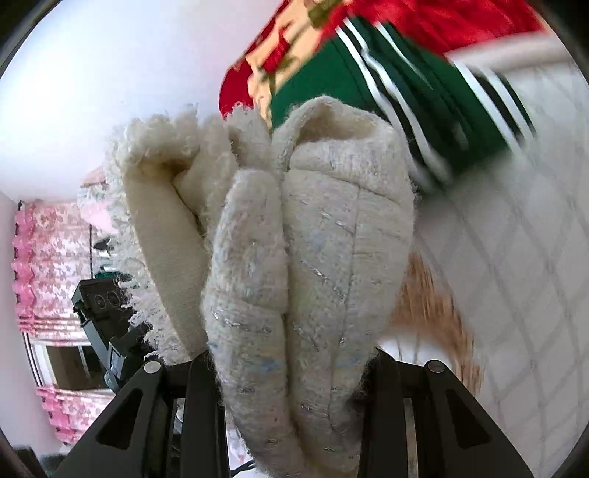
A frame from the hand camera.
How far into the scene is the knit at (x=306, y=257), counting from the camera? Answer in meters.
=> Roughly 0.073 m.
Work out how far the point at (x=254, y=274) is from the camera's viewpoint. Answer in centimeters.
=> Maybe 6.7 cm.
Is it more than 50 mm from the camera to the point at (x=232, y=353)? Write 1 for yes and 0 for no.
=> 1
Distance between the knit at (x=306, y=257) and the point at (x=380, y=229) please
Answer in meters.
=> 0.026 m
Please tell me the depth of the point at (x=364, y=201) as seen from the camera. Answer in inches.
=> Around 2.8 in.
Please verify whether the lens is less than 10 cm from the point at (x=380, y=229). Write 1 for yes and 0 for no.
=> 1
